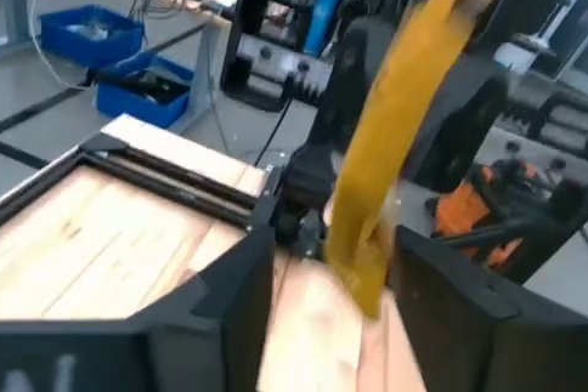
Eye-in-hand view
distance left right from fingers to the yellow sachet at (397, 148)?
Right by 0.6in.

